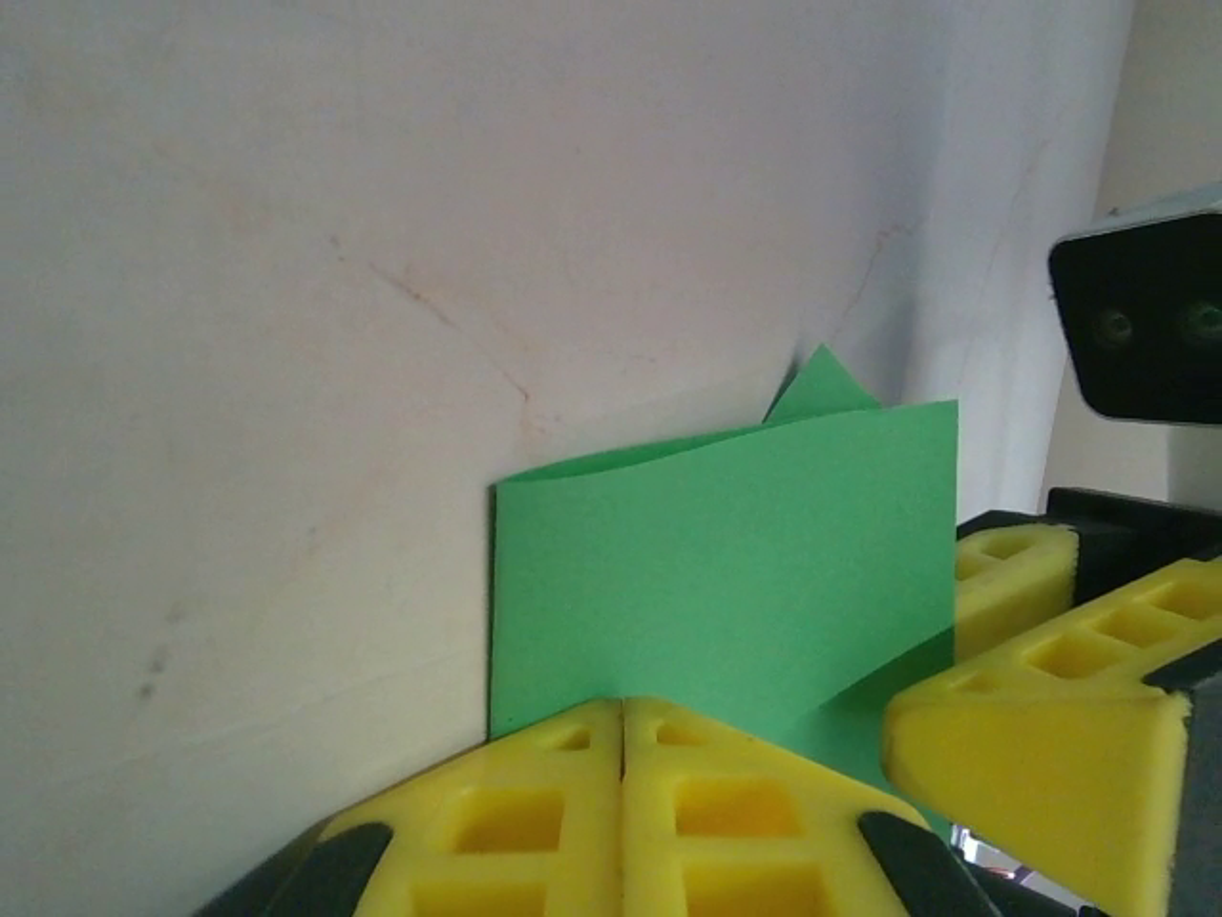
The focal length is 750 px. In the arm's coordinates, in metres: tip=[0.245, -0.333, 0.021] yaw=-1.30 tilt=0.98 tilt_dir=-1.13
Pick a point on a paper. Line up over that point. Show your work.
Paper: pixel (726, 554)
Spot straight below the gripper: (588, 721)
Offset right in the picture ~ 0.017 m
Offset up in the picture ~ 0.019 m
Picture right, in the arm's axes = (cos(yaw), sin(yaw)) = (cos(-1.30), sin(-1.30)) = (0.267, -0.964)
Picture up, in the arm's axes = (-sin(yaw), cos(yaw)) = (0.964, 0.267)
Move = offset right * picture right + offset up * picture up = 0.017 * (0.267, -0.964) + 0.019 * (0.964, 0.267) = (0.023, -0.011) m
Goal = tip + move = (0.245, -0.333) + (0.023, -0.011) = (0.268, -0.344) m
Length of the move = sqrt(0.023**2 + (-0.011)**2) = 0.025 m
Already lined up (within 0.02 m)? 0.025 >= 0.02, so no
